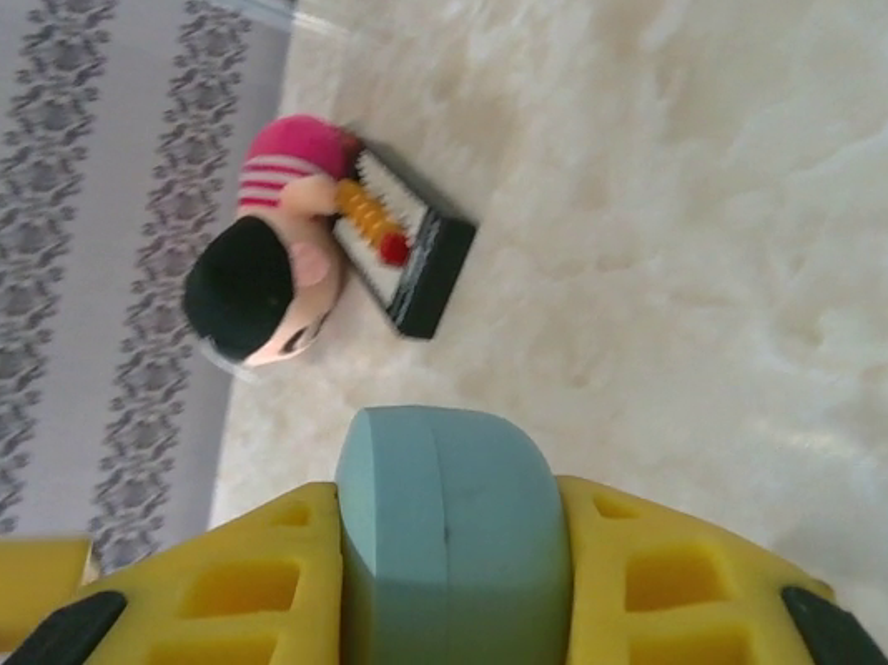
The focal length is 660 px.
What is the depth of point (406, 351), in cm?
36.0
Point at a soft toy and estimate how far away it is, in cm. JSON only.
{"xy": [263, 286], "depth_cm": 39.2}
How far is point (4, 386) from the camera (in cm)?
60.6
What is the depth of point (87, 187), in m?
0.641
